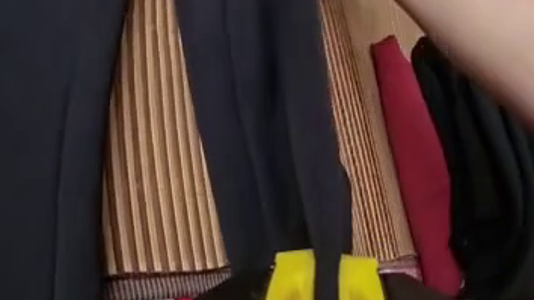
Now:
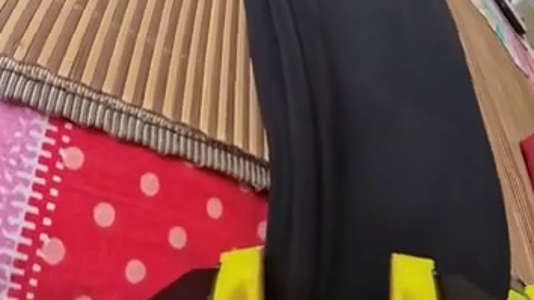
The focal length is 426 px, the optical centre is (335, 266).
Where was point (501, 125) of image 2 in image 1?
[338, 15]
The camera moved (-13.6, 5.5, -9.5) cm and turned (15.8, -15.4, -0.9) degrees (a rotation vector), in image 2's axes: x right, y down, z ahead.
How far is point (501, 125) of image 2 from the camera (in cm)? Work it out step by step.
Match in image 1: (338, 15)
Lens distortion: too large to triangulate
Depth ≈ 75.9 cm
